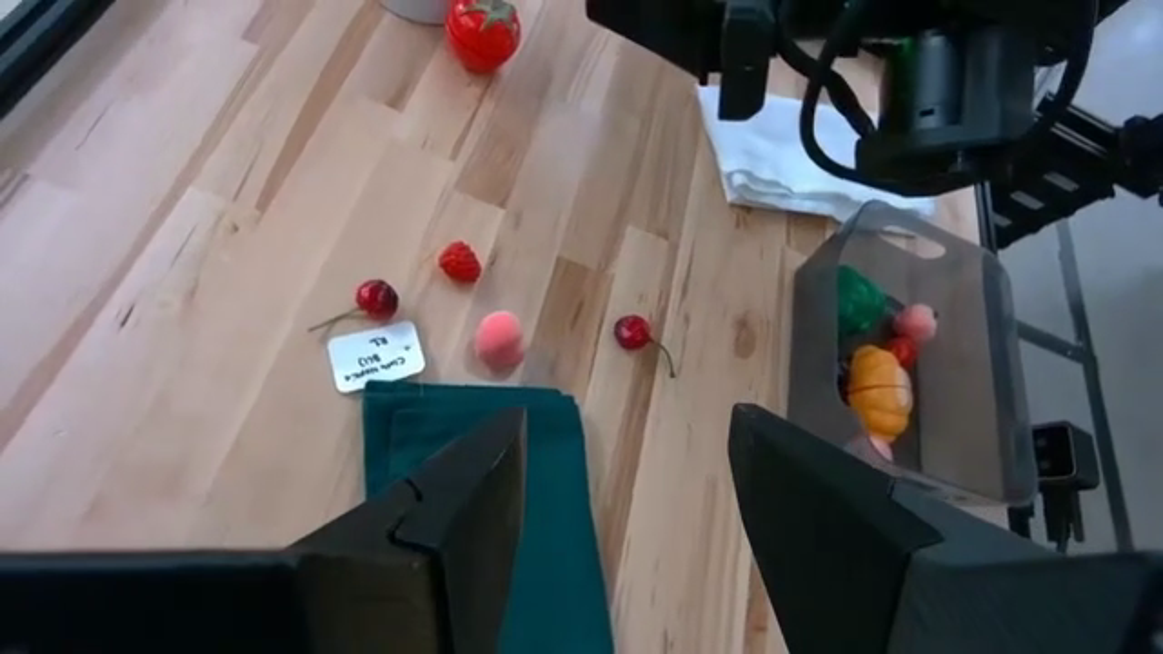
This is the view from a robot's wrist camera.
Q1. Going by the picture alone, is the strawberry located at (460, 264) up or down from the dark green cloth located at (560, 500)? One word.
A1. Up

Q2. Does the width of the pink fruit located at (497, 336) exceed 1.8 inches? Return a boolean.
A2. False

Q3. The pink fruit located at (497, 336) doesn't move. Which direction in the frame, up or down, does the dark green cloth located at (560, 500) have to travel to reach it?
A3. Up

